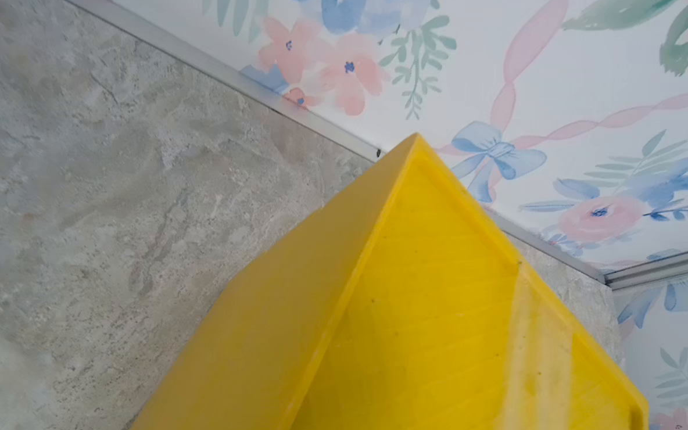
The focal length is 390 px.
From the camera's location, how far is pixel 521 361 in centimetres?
16.6

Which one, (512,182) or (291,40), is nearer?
(291,40)

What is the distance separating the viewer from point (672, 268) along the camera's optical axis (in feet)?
2.550

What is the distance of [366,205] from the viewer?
0.151 meters

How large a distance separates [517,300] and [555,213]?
1.850 feet

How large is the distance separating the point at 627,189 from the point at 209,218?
24.19 inches

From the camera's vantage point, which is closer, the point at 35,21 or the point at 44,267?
the point at 44,267

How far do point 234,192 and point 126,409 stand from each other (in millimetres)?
189

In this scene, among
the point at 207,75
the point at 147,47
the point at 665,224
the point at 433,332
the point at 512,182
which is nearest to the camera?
the point at 433,332

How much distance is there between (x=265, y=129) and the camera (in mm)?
412

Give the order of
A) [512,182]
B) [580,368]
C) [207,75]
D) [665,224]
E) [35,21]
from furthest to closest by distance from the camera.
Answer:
[665,224], [512,182], [207,75], [35,21], [580,368]

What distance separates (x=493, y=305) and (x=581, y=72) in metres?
0.384

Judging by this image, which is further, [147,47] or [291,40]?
[291,40]

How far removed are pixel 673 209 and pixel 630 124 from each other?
248mm

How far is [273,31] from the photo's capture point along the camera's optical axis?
1.345 feet

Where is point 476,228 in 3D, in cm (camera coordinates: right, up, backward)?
(5.8, -0.7, -17.5)

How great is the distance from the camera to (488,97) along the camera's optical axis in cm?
48.0

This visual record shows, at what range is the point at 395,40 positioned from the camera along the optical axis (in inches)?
16.63

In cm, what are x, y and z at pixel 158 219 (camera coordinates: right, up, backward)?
(-15.2, -0.5, -31.3)

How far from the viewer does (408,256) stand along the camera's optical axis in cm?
14.3

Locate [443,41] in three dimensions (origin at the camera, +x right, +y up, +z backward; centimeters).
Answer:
(9.8, 16.0, -42.3)

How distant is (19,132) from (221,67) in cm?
19.7

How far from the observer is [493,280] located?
172mm
